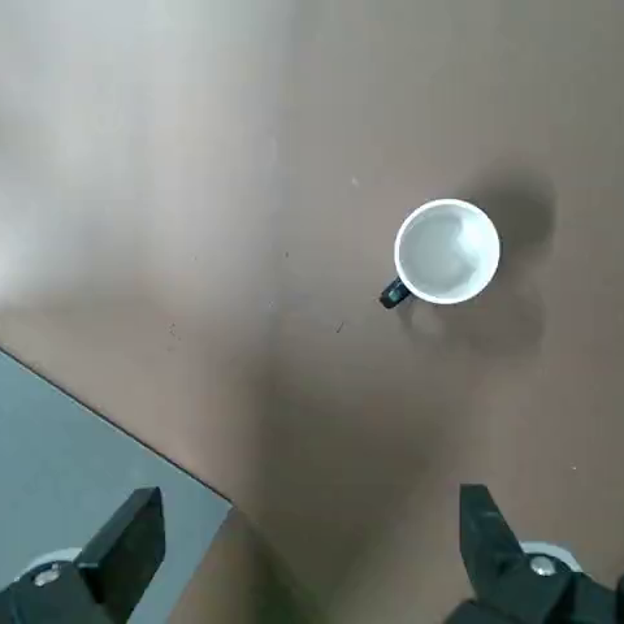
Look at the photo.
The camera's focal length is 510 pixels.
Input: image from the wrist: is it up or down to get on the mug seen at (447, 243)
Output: up
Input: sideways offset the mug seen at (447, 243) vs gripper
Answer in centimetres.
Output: right 11.8 centimetres
